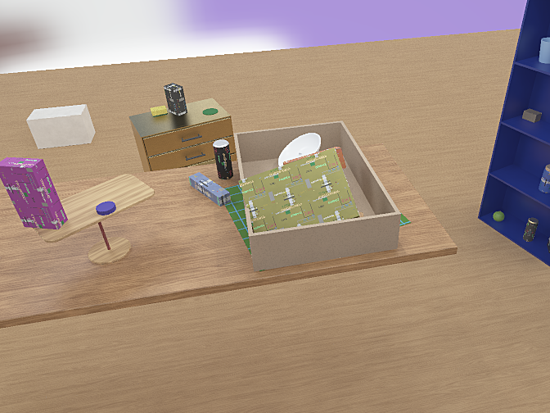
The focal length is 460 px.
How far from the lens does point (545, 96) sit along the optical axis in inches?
87.55

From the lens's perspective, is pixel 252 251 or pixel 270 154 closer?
pixel 252 251

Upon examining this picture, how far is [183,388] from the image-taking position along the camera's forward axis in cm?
190.3

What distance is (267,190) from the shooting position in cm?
125.0

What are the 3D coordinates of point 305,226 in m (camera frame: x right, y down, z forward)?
(0.079, 0.051, 1.161)

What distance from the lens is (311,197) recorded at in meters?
1.225

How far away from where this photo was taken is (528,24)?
6.671 feet

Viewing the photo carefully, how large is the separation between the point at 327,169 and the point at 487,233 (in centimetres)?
171.9

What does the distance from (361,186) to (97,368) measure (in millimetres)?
1400

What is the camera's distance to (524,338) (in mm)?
1941

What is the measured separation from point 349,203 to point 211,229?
1.426 ft

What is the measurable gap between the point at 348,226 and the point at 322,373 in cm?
97.1

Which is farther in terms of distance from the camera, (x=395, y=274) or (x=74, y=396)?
(x=395, y=274)

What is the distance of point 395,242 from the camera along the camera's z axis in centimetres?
123.0

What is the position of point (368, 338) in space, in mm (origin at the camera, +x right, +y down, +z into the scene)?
(422, 591, 2023)

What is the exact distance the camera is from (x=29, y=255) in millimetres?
1347

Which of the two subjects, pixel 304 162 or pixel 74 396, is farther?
pixel 74 396
